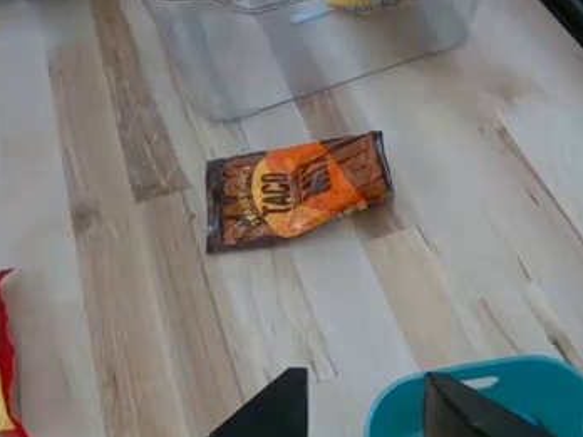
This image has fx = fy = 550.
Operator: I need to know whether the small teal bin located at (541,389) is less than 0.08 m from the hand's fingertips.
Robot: No
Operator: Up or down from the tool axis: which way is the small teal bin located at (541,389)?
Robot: Down
